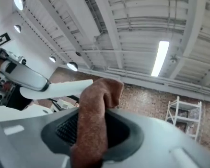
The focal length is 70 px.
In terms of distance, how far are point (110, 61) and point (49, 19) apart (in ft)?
11.28

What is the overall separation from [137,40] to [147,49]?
0.43m

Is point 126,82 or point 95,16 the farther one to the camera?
point 126,82

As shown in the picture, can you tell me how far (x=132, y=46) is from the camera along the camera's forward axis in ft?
6.78

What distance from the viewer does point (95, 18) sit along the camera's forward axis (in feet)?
4.78

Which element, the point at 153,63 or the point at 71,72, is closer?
the point at 153,63

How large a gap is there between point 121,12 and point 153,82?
2717 mm

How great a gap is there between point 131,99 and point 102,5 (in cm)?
303.1

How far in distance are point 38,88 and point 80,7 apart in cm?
218.3

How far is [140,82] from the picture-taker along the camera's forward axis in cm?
295.3

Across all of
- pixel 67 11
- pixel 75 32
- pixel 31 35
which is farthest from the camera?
pixel 31 35

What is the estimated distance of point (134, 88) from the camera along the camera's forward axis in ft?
9.69

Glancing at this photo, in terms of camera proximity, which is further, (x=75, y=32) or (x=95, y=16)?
(x=75, y=32)

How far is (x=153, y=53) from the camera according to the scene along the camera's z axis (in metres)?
1.63

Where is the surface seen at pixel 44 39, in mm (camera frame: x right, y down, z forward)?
(-4111, -3013, 3330)

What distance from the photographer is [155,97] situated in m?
2.52

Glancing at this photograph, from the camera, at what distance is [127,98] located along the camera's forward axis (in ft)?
9.34

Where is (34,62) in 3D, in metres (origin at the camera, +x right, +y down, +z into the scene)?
(-5.165, -1.436, 3.632)

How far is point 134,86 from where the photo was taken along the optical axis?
2.98m

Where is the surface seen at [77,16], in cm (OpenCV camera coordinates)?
(-69.0, -184.2, 134.6)

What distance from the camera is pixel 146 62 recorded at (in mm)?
2443

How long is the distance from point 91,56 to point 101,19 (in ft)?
6.79

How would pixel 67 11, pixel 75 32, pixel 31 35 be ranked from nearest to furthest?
pixel 67 11 → pixel 75 32 → pixel 31 35
